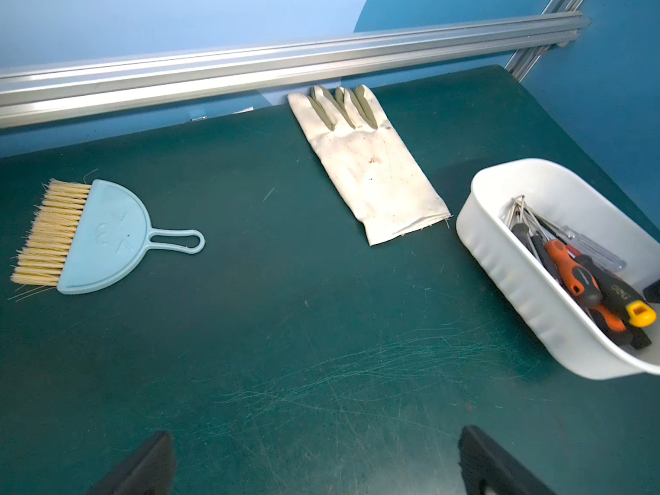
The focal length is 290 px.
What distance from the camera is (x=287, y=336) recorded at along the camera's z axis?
27.6 centimetres

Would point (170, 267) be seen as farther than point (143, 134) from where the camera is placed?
No

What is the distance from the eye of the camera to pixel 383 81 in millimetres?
471

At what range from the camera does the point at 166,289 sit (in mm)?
267

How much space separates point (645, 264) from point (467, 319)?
211mm

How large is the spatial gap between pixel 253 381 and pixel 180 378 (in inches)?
2.40

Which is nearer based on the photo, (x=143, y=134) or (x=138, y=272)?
(x=138, y=272)

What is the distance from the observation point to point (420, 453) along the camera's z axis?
0.854 feet

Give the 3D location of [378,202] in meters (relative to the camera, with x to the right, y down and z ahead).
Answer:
(0.057, -0.050, 0.357)

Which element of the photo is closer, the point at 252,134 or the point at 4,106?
the point at 4,106

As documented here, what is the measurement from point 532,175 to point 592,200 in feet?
0.23

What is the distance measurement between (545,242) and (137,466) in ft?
1.35

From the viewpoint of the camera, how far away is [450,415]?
0.28 m

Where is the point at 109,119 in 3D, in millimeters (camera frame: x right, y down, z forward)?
(-247, -134, 318)

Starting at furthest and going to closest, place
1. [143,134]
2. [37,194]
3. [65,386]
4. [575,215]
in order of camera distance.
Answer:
1. [575,215]
2. [143,134]
3. [37,194]
4. [65,386]

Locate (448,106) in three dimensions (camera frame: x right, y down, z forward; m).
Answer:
(0.188, -0.211, 0.483)

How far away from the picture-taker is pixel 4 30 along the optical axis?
0.25m

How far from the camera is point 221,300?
27.6 cm

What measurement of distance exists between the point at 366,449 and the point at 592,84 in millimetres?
677

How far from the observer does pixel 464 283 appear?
1.136ft

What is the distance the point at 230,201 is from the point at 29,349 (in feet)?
0.69

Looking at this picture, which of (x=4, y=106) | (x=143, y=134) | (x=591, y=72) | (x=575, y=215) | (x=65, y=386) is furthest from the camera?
(x=591, y=72)

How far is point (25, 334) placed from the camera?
0.23 metres
